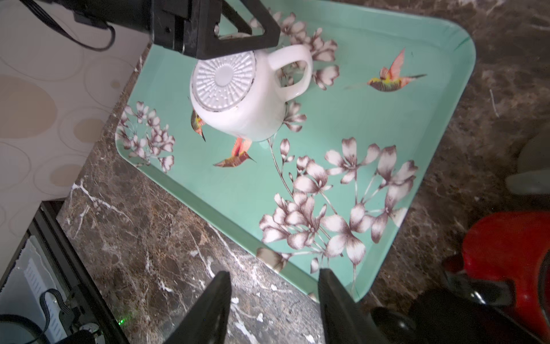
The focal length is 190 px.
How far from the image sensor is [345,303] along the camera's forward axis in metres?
0.07

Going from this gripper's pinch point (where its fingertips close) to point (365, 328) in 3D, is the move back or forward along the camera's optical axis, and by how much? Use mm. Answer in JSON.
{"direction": "back", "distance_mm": 35}

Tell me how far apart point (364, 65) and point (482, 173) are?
161 mm

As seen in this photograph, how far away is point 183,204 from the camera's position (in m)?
0.30

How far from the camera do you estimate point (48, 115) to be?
14.29 inches

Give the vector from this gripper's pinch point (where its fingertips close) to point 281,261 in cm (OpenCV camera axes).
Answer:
(0.9, 5.3, 13.9)

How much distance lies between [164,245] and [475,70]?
0.45 m

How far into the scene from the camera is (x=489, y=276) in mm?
142

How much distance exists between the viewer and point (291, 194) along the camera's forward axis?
24.2cm

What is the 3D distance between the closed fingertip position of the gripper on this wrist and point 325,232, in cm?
14.4

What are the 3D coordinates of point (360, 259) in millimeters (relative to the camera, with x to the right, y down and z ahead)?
(93, 91, 210)

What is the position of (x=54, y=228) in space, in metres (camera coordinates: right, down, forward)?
(-0.454, 0.113, 0.395)

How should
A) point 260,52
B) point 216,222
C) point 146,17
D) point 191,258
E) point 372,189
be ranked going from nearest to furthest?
1. point 146,17
2. point 260,52
3. point 372,189
4. point 216,222
5. point 191,258

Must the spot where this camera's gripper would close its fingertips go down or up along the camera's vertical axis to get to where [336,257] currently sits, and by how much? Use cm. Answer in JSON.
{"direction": "down", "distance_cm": 4.2}

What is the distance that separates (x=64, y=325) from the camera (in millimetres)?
326

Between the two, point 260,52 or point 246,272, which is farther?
point 246,272

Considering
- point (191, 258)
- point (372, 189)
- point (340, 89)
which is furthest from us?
point (191, 258)

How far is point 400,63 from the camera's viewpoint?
221mm

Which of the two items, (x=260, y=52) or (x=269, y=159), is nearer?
(x=260, y=52)

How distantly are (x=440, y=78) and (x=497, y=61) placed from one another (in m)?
0.05

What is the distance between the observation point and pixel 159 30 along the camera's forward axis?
125mm

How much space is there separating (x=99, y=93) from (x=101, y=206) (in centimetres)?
22.5

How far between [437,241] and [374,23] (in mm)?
238

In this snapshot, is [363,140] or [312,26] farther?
[312,26]

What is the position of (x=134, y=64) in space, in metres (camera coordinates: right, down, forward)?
(-0.313, -0.220, 0.428)

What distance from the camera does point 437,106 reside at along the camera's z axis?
0.20m

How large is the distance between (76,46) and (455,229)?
2.031ft
